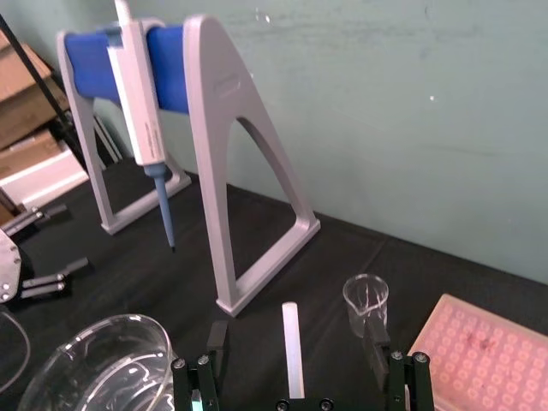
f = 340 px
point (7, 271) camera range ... 0.303 m.
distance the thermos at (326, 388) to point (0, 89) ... Not in this picture.
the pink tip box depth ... 0.235 m.
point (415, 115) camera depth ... 0.571 m.
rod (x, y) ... (293, 365)
